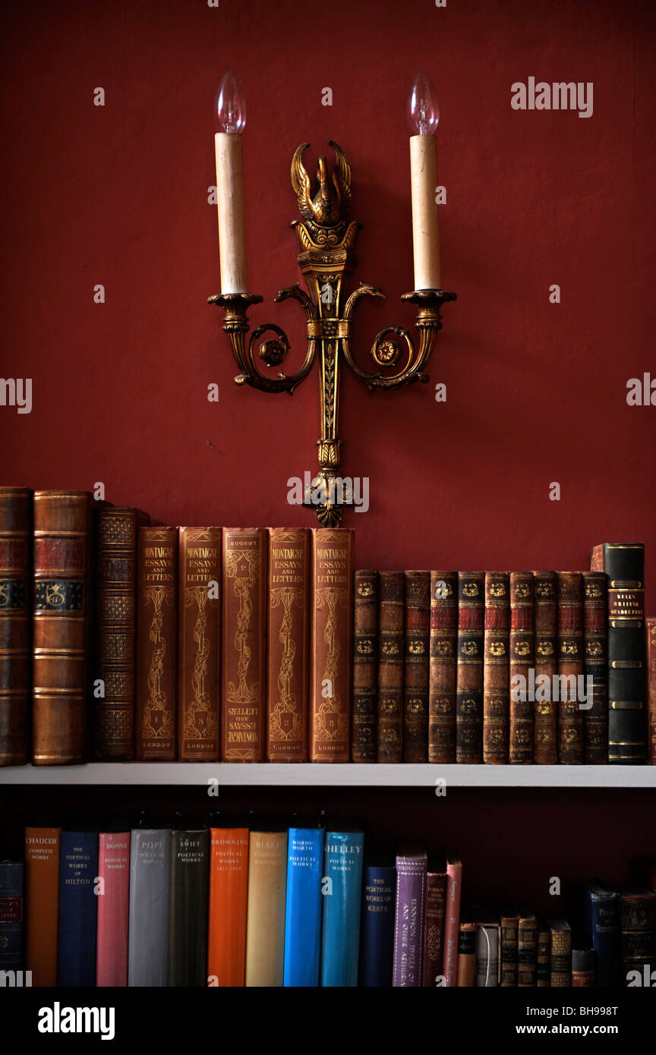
Q: please estimate depth for the blue book spine at (x=304, y=906)
Measure in centimetres. Tell me briefly.
A: Roughly 142 cm.
Q: From where the camera is, is the surface at (x=105, y=140) the more distant one compared to the pink book spine at (x=113, y=908)? Answer yes or no.
A: Yes
Q: Can you tell if the carved eagle figure at (x=326, y=190) is more than 300 cm away from the camera? Answer yes or no.
A: No
Q: What distance separates the orange book spine at (x=227, y=906) from the camera, in centimetres? Tell me briefly.
A: 143 cm or so.
Q: So is the cream candle tube at (x=231, y=212) further from the camera than 100 cm, would you say? Answer yes or no.
A: Yes
